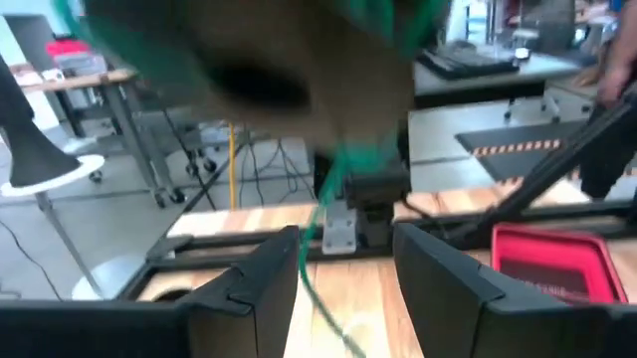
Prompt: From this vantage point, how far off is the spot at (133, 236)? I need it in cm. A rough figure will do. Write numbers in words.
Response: two hundred eleven centimetres

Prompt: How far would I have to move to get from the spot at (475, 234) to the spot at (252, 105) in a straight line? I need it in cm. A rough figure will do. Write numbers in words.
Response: forty-five centimetres

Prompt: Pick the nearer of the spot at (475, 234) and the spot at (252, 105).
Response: the spot at (252, 105)

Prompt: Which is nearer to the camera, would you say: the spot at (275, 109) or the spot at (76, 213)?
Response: the spot at (275, 109)

